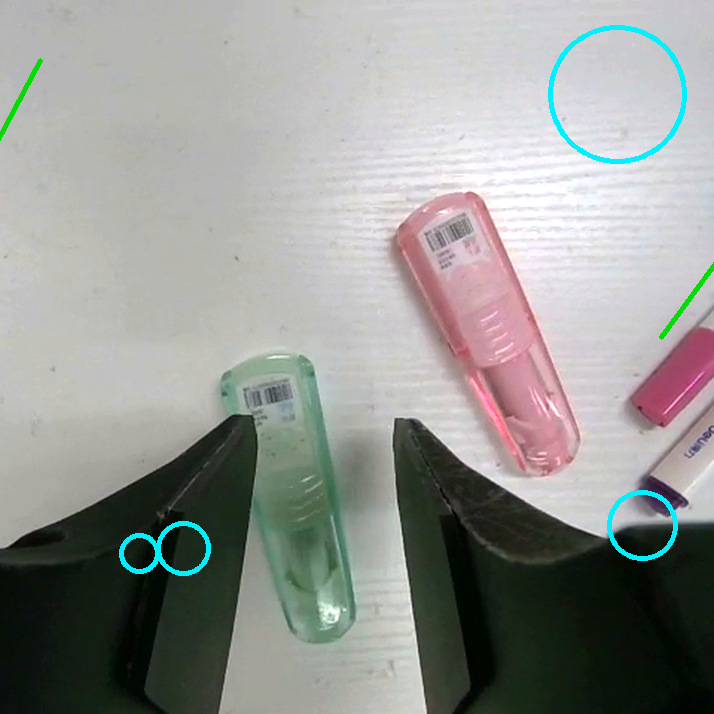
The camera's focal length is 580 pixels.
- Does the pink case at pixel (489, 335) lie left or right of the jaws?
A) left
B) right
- B
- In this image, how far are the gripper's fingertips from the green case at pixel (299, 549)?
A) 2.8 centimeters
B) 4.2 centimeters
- B
